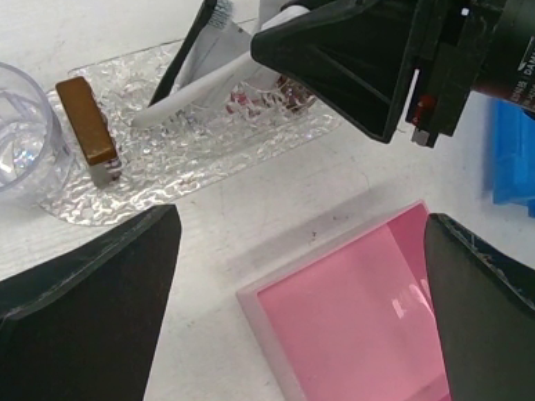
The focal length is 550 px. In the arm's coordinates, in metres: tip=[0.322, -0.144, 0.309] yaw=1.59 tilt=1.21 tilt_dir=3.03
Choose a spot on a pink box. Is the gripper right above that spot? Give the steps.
Pink box: at (343, 320)
Going straight down, the gripper lands at: (190, 289)
Offset right in the picture ≈ 0.124 m
Offset up in the picture ≈ -0.021 m
Picture right, in the arm's axes = (cos(yaw), sin(yaw)) = (cos(1.59), sin(1.59)) = (-0.019, 1.000)
Picture up, in the arm's axes = (-sin(yaw), cos(yaw)) = (-1.000, -0.019)
Move = offset right × picture right + offset up × picture up = 0.124 × (-0.019, 1.000) + (-0.021) × (-1.000, -0.019) = (0.019, 0.124) m
Target = tip + move = (0.322, -0.144) + (0.019, 0.124) = (0.341, -0.020) m
Distance to move = √(0.019² + 0.124²) = 0.125 m
Lined up (within 0.02 m)? 0.125 ≥ 0.02, so no
